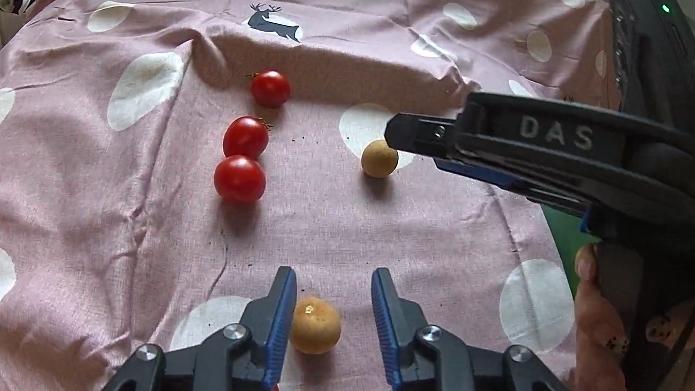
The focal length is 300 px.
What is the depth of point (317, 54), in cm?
22.0
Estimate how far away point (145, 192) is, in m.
0.125
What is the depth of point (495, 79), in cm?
37.2
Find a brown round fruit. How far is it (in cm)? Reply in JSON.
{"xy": [314, 332], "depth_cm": 12.2}
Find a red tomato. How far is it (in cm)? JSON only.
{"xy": [239, 178], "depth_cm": 15.1}
